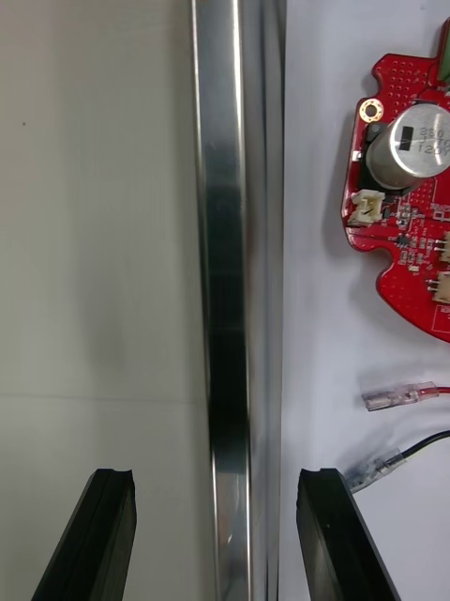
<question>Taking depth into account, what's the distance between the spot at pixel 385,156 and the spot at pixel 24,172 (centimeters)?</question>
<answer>10.5</answer>
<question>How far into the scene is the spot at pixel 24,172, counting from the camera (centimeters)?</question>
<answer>11.6</answer>
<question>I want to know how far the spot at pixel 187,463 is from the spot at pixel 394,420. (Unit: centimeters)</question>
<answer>7.4</answer>
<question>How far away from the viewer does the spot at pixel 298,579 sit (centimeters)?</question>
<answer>14.2</answer>
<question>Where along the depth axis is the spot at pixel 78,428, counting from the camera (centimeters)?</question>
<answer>13.7</answer>
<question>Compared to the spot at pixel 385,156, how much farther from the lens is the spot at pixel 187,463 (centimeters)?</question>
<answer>5.3</answer>
